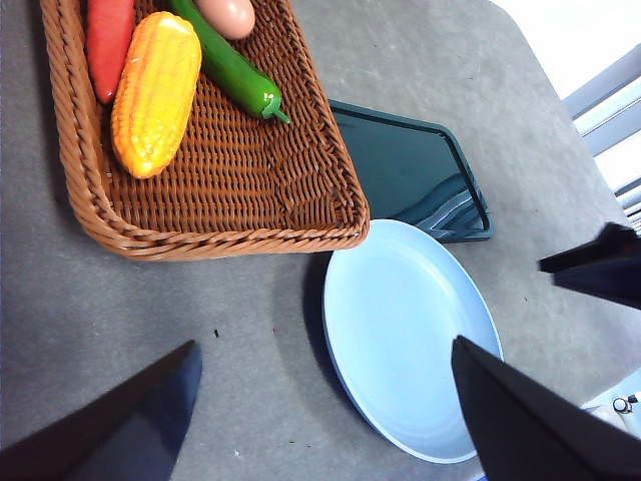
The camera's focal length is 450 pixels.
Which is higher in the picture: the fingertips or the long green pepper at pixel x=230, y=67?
the long green pepper at pixel x=230, y=67
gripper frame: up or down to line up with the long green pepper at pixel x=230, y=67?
up
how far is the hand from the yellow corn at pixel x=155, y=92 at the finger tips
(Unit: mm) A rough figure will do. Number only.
229
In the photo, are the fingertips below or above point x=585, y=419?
above
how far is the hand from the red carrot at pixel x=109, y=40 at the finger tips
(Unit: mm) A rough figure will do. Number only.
283
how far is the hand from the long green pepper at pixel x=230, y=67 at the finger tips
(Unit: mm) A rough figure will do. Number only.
307
